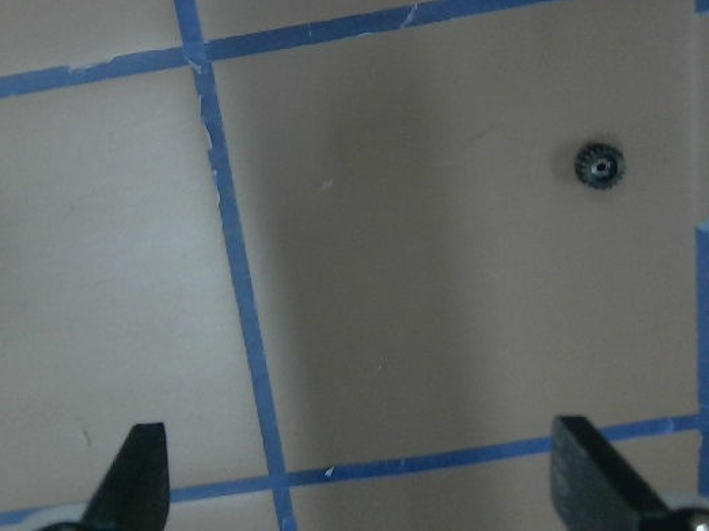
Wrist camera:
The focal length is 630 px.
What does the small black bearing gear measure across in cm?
2 cm.
